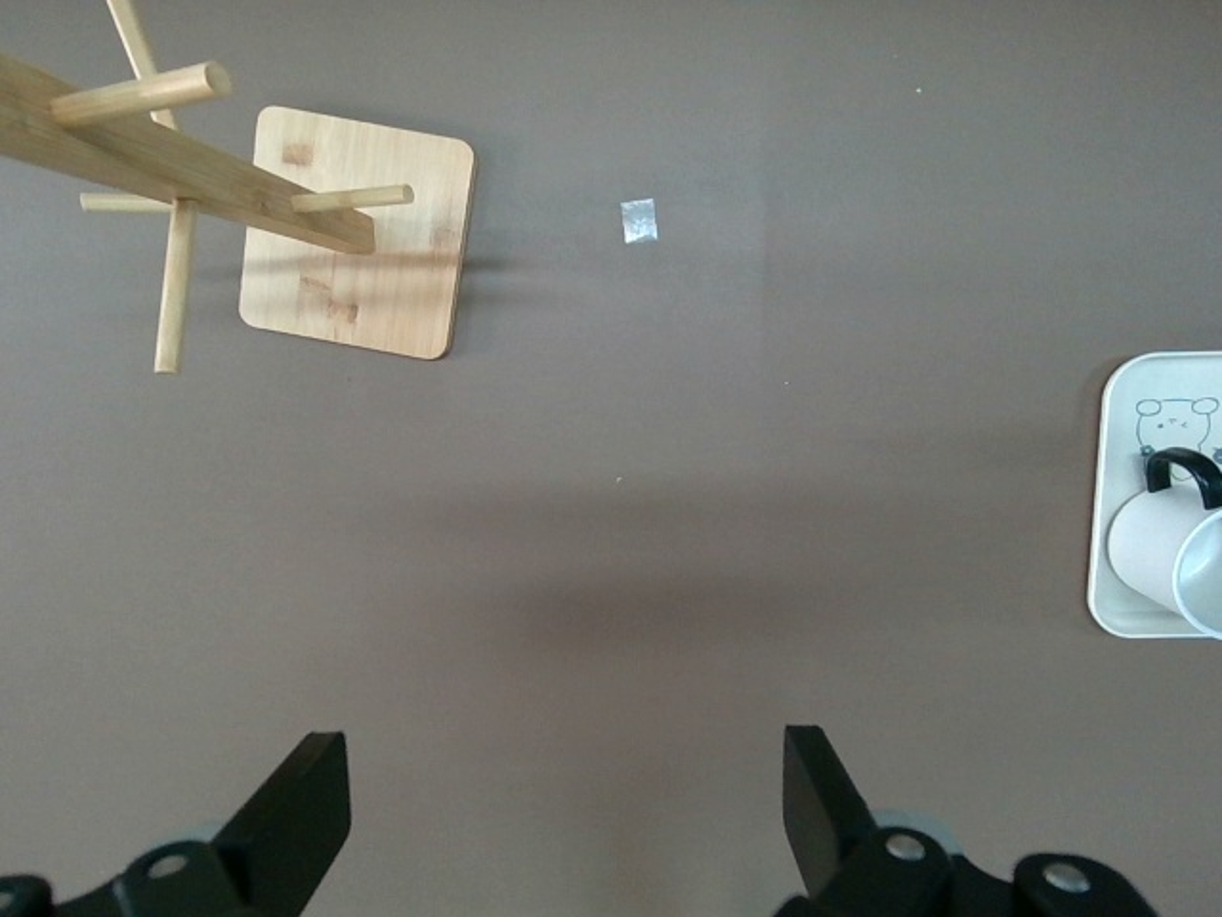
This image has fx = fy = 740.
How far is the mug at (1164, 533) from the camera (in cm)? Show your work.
Real size ≈ 10.9 cm
Endpoints: (1164, 449), (1164, 606)
Size in pixels = 606 - 449 = 157 px
Distance from the camera = focal length * real size / size in pixels = 740 * 10.9 / 157 = 51.4 cm
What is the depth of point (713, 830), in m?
0.617
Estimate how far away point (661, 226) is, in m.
0.541
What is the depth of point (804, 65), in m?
0.520
